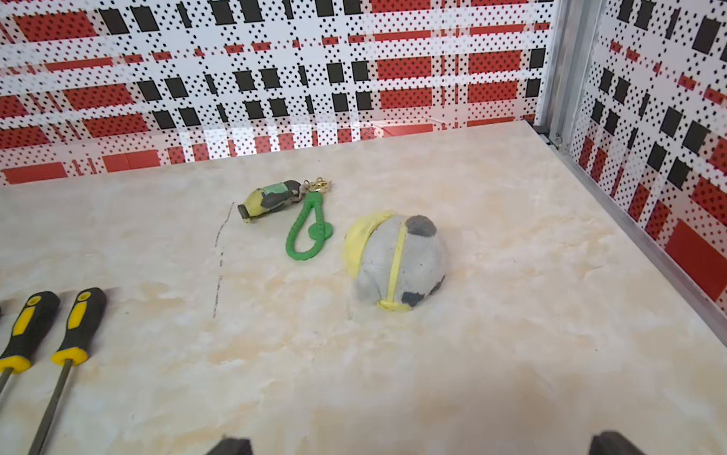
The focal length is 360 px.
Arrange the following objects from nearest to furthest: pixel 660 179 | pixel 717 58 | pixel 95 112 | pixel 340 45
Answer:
1. pixel 717 58
2. pixel 660 179
3. pixel 340 45
4. pixel 95 112

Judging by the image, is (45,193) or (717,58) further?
(45,193)

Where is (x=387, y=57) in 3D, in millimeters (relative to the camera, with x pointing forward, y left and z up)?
(468, -34, 195)

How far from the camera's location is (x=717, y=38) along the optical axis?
26.5cm

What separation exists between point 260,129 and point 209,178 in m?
0.10

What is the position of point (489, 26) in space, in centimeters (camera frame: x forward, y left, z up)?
(44.2, -15.6, 22.7)

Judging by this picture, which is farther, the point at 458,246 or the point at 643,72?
the point at 643,72

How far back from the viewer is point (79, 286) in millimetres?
339

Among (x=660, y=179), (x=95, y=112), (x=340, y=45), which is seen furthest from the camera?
(x=95, y=112)

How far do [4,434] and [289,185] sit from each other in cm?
25.2

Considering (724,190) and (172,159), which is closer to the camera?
(724,190)

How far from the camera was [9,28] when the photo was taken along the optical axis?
0.45 m

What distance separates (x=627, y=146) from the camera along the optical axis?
374 mm

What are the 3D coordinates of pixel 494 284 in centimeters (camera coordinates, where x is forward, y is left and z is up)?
(27.1, -10.4, -4.2)

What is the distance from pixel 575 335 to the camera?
0.742ft

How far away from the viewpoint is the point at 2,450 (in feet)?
0.77

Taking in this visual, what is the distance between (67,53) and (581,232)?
1.860ft

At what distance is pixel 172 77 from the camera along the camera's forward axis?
48.3 cm

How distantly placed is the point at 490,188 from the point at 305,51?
10.74 inches

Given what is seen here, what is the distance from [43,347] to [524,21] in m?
0.55

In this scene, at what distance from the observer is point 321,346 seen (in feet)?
0.83

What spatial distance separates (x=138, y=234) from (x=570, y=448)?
0.40 m

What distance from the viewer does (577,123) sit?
466 mm
